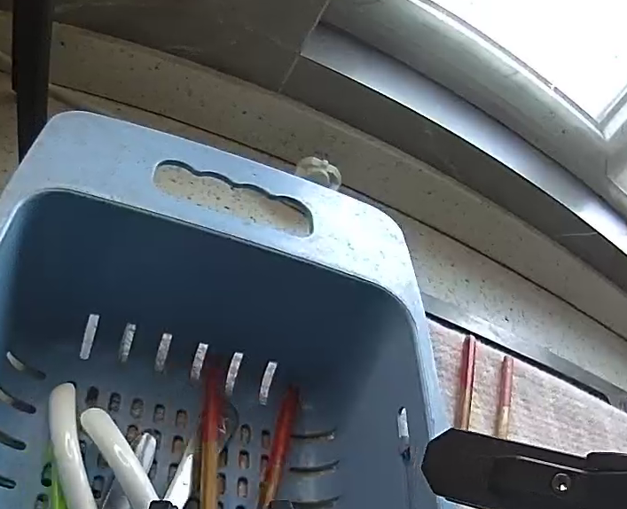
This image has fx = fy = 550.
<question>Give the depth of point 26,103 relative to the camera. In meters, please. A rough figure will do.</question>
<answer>0.25 meters</answer>
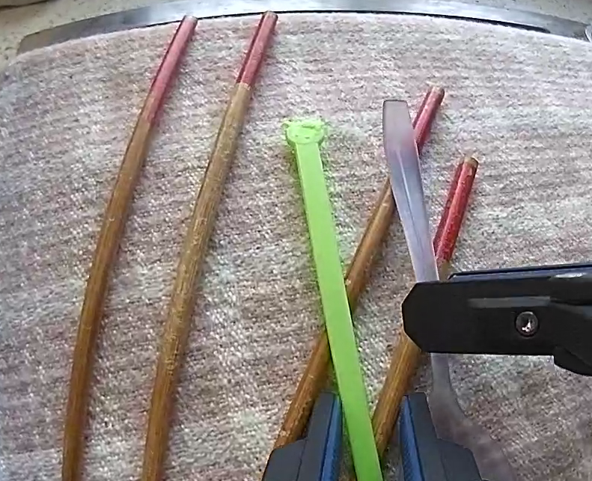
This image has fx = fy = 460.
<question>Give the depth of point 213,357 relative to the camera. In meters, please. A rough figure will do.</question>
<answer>0.13 meters</answer>
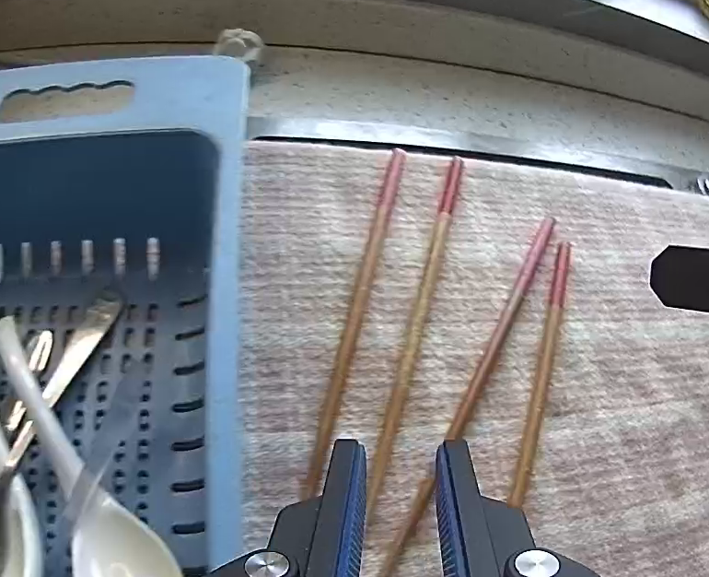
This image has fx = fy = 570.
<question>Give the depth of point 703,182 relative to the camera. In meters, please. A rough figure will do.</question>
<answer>0.41 meters</answer>
